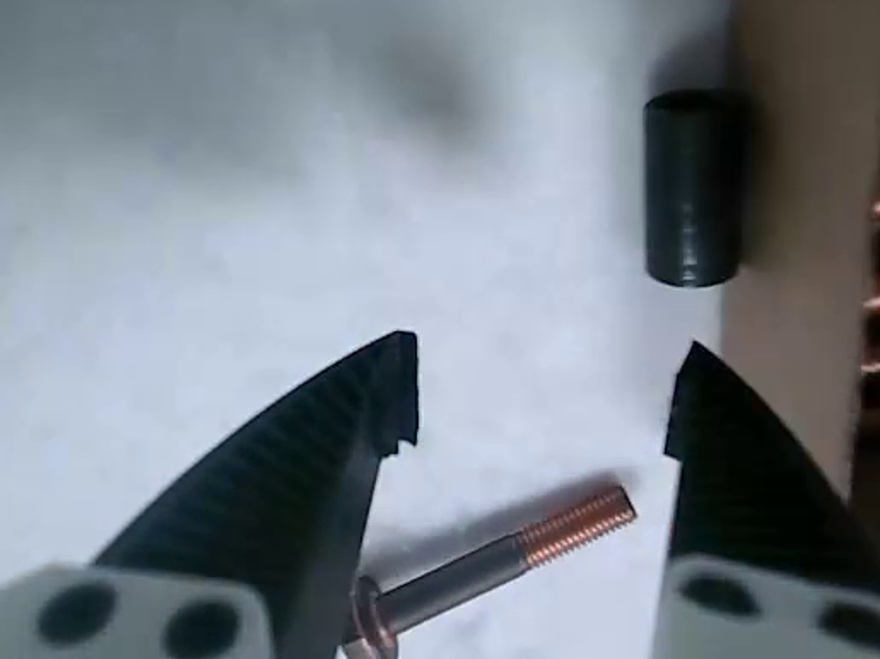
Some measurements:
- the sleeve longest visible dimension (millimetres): 38
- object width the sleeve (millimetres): 19
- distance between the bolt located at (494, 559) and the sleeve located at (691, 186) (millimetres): 100
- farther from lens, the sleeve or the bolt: bolt
